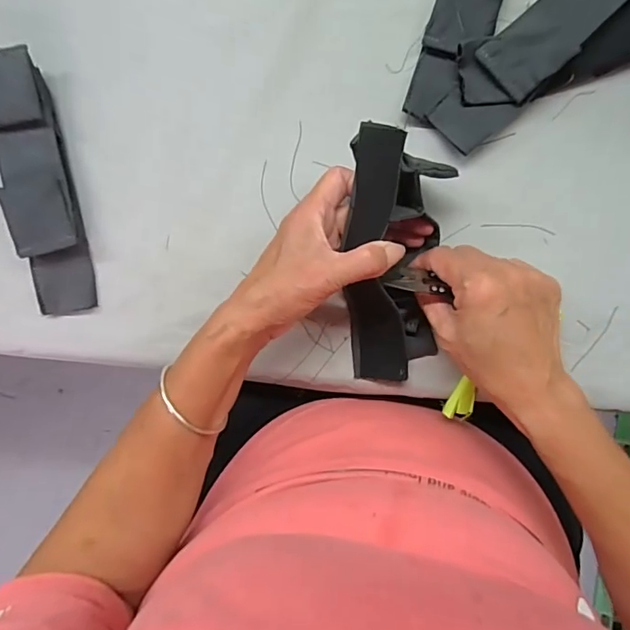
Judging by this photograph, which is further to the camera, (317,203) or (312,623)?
(317,203)

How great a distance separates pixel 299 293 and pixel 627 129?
0.874ft

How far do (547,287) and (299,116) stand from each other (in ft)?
0.724

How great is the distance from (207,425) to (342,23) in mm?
307

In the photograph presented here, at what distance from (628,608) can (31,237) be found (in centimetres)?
49.5

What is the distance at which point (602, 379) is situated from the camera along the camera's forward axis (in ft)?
1.123

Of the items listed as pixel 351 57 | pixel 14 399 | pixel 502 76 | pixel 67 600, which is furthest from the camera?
pixel 14 399

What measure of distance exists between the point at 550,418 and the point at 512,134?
204 mm

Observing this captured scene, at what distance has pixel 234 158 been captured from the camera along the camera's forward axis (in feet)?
1.234

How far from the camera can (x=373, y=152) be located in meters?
0.298

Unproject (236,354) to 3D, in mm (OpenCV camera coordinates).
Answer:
(-48, 25, 318)

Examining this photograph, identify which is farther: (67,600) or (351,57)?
(351,57)

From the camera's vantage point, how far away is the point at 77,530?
0.319 meters

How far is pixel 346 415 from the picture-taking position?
14.76 inches

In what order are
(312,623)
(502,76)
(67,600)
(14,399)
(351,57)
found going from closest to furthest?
(312,623) < (67,600) < (502,76) < (351,57) < (14,399)

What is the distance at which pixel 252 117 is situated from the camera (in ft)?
1.218

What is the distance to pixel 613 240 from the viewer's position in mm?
330

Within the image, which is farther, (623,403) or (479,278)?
(623,403)

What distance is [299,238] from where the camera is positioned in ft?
0.996

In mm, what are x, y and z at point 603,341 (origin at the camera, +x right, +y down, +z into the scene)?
(218, 19, 339)

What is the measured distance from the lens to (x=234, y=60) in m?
0.366

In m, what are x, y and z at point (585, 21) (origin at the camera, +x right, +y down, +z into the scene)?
(0.181, -0.196, 0.293)

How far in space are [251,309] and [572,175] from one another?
0.820 feet
